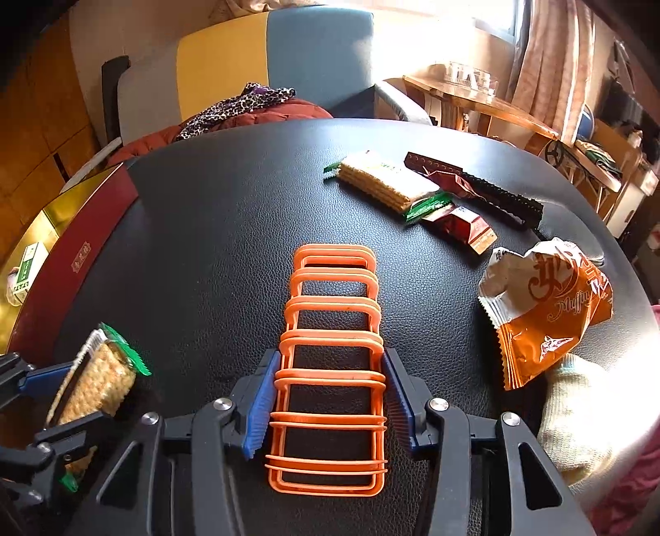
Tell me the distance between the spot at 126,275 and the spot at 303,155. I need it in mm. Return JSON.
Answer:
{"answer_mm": 232}
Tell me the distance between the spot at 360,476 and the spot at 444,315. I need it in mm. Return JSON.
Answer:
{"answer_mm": 103}
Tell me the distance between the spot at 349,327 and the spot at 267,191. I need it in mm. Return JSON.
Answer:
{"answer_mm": 158}
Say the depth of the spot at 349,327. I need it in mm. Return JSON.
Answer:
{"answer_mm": 142}
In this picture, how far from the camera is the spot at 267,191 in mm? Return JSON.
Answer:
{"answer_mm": 225}
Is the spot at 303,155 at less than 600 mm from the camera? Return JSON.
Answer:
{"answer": true}
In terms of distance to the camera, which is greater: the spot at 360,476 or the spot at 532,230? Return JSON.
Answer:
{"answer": "spot at 532,230"}
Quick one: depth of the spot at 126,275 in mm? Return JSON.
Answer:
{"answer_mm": 170}
